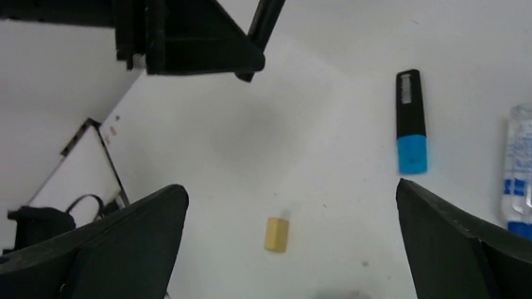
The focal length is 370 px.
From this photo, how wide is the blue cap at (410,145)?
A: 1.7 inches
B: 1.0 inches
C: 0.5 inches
B
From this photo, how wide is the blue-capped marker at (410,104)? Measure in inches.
1.0 inches
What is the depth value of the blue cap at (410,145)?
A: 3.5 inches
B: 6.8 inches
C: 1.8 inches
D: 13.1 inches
D
